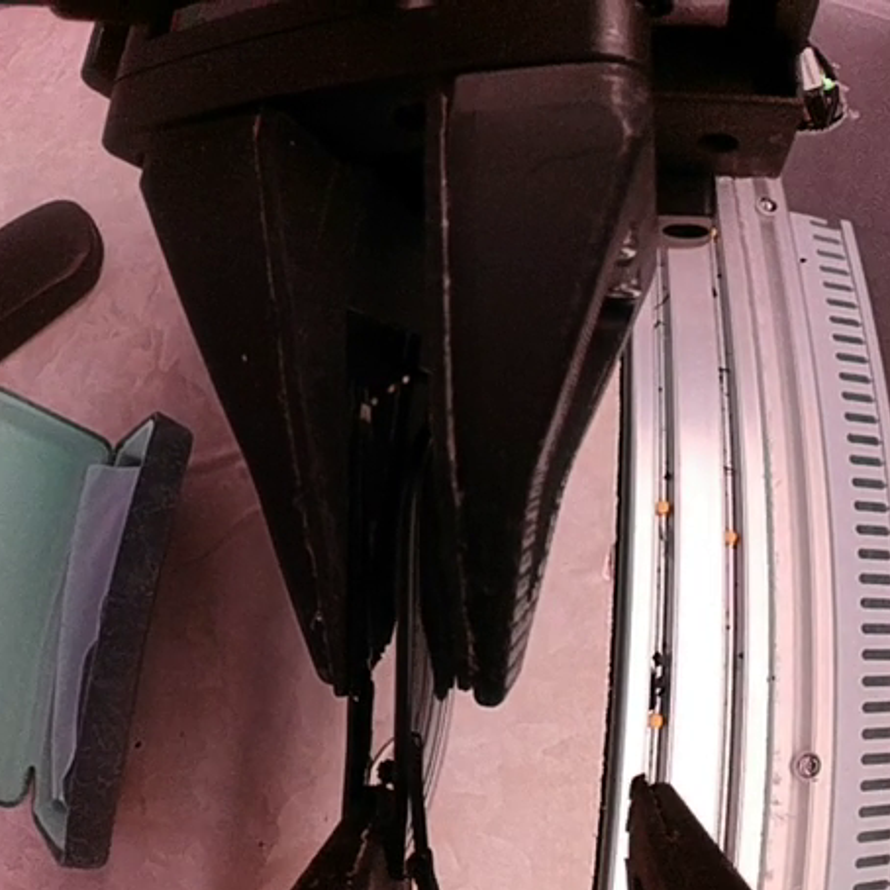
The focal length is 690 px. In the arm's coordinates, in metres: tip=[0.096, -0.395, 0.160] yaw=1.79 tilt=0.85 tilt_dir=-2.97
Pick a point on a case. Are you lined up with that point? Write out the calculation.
Case: pixel (24, 626)
Going straight down, the gripper lands at: (495, 774)
Gap right in the picture ≈ -0.195 m
Gap up in the picture ≈ 0.046 m
Picture right, in the arm's axes = (cos(yaw), sin(yaw)) = (cos(1.79), sin(1.79)) = (-0.217, 0.976)
Picture up, in the arm's axes = (-sin(yaw), cos(yaw)) = (-0.976, -0.217)
Move = gap right × picture right + gap up × picture up = -0.195 × (-0.217, 0.976) + 0.046 × (-0.976, -0.217) = (-0.003, -0.200) m
Target = tip + move = (0.096, -0.395) + (-0.003, -0.200) = (0.093, -0.595) m
Length of the move = √((-0.003)² + (-0.200)²) = 0.200 m
Lined up (within 0.02 m)? 0.200 ≥ 0.02, so no
